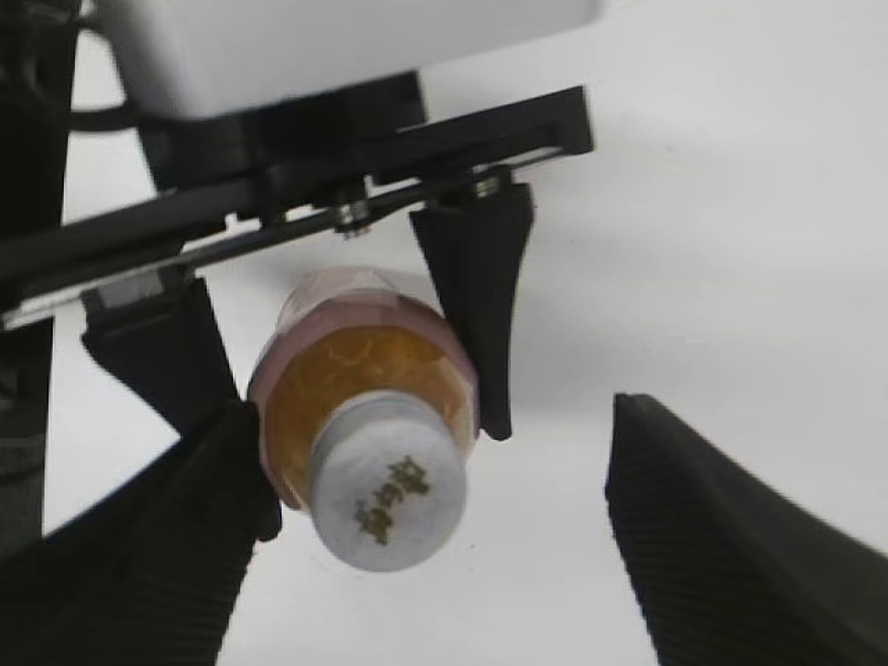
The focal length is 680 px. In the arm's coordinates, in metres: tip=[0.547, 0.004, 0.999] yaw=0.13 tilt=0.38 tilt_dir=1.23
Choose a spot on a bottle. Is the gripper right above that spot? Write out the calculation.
Bottle: at (365, 382)
Where the gripper would land: (435, 442)
Offset right in the picture: about -0.010 m
Offset up in the picture: about 0.005 m
Picture right, in the arm's axes = (cos(yaw), sin(yaw)) = (cos(0.13), sin(0.13)) = (0.992, 0.130)
Picture up, in the arm's axes = (-sin(yaw), cos(yaw)) = (-0.130, 0.992)
Move = offset right * picture right + offset up * picture up = -0.010 * (0.992, 0.130) + 0.005 * (-0.130, 0.992) = (-0.011, 0.004) m
Goal = tip + move = (0.547, 0.004) + (-0.011, 0.004) = (0.536, 0.008) m
Distance to move = sqrt((-0.011)^2 + 0.004^2) = 0.012 m
Lined up (within 0.02 m)? 0.012 < 0.02, so yes
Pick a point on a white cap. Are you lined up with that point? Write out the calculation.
White cap: at (386, 471)
Where the gripper would land: (435, 442)
Offset right in the picture: about -0.010 m
Offset up in the picture: about -0.005 m
Picture right, in the arm's axes = (cos(yaw), sin(yaw)) = (cos(0.13), sin(0.13)) = (0.992, 0.130)
Picture up, in the arm's axes = (-sin(yaw), cos(yaw)) = (-0.130, 0.992)
Move = offset right * picture right + offset up * picture up = -0.010 * (0.992, 0.130) + (-0.005) * (-0.130, 0.992) = (-0.009, -0.006) m
Goal = tip + move = (0.547, 0.004) + (-0.009, -0.006) = (0.538, -0.002) m
Distance to move = sqrt((-0.009)^2 + (-0.006)^2) = 0.011 m
Lined up (within 0.02 m)? 0.011 < 0.02, so yes
